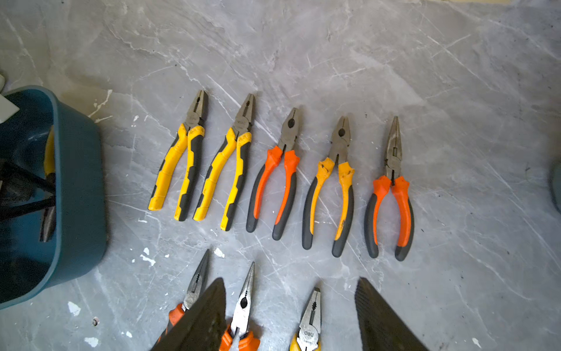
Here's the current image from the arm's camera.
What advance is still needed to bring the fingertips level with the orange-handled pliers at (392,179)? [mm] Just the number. 158
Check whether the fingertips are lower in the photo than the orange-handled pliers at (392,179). yes
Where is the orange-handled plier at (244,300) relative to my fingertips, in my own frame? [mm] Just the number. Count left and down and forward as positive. (51, 140, 86)
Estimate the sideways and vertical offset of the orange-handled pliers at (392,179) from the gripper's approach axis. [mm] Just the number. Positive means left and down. (-131, 25)
